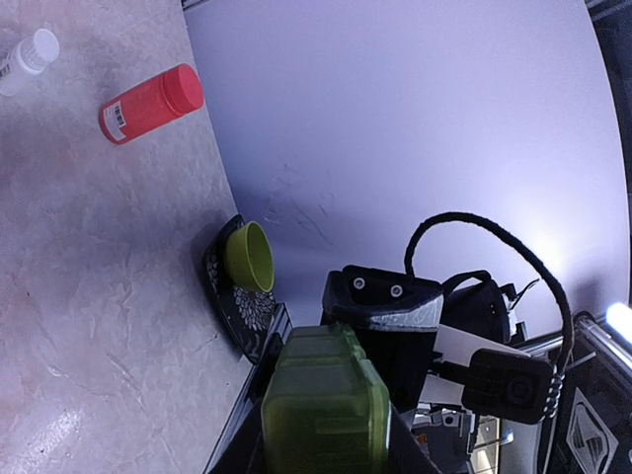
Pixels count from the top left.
### in the cam frame, jaws up or down toward the cap seen at (40, 48)
Answer in a sentence.
The gripper, to aim squarely at the cap seen at (40, 48), must move in the image up.

### How would you describe where the red-orange bottle is, relative to the fingers, on all three gripper axes? Answer in a sentence.
The move that takes the tool tip to the red-orange bottle, in its own frame, is 13.7 centimeters left, 8.0 centimeters up and 26.1 centimeters forward.

### Looking at the image, is the cap seen at (40, 48) situated on the gripper's left or right? Answer in a sentence.
Relative to my fingers, the cap seen at (40, 48) is on my left.

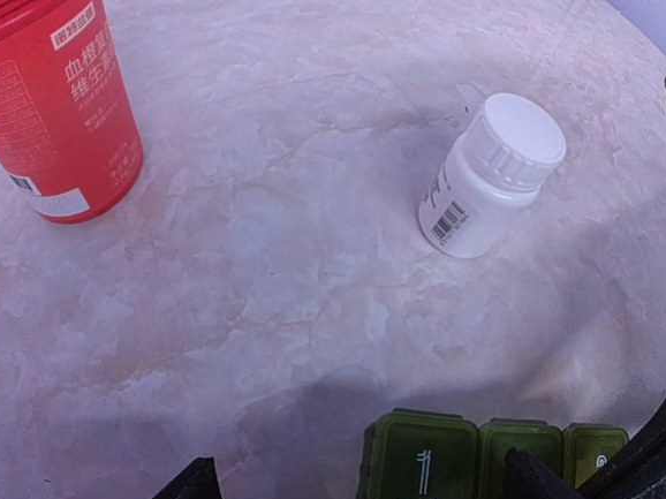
### in the cam frame, jaws up or down toward the small white bottle
Answer in a sentence.
The gripper, to aim squarely at the small white bottle, must move in the image up.

### Looking at the image, is the small white bottle situated on the gripper's left or right? Answer in a sentence.
Relative to my fingers, the small white bottle is on my right.

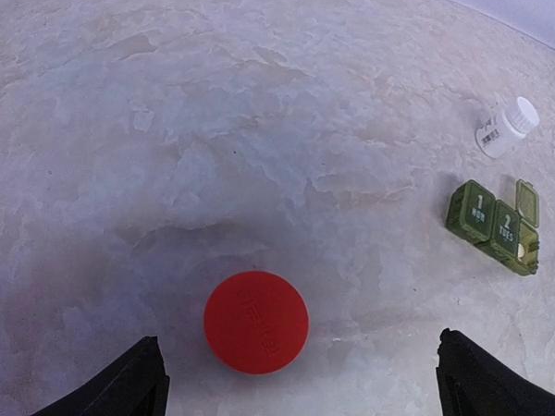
### in the cam frame, jaws up or down toward the small white bottle
Answer in a sentence.
The gripper, to aim squarely at the small white bottle, must move in the image up.

### Looking at the image, is the round red cap situated on the gripper's left or right? Answer in a sentence.
Relative to my fingers, the round red cap is on my left.

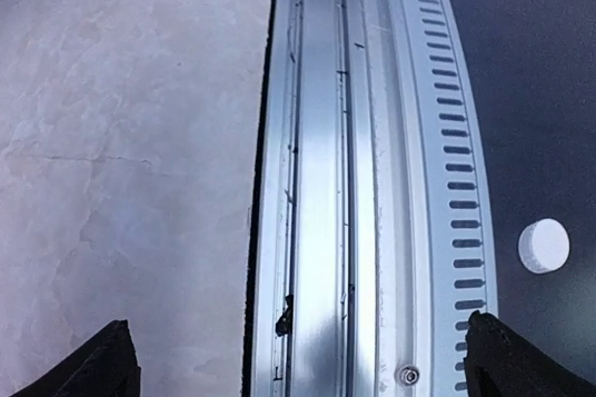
### Looking at the image, is the white cap situated on the gripper's left or right? Answer in a sentence.
Relative to my fingers, the white cap is on my right.

